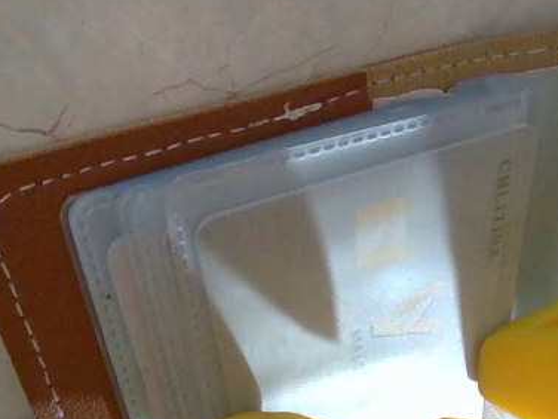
Q: What depth would a depth sensor at the camera report for the pale card at pixel (391, 296)?
A: 0.044 meters
B: 0.092 meters
A: B
Q: What depth would a depth sensor at the camera report for pixel (441, 231)?
A: 0.406 meters
B: 0.247 meters
C: 0.150 meters
D: 0.091 meters
A: D
Q: What depth would a depth sensor at the camera report for pixel (199, 284)?
A: 0.080 meters
B: 0.044 meters
C: 0.258 meters
D: 0.143 meters
A: A
Q: What depth would a depth sensor at the camera report for pixel (405, 186)?
A: 0.181 meters
B: 0.086 meters
A: B
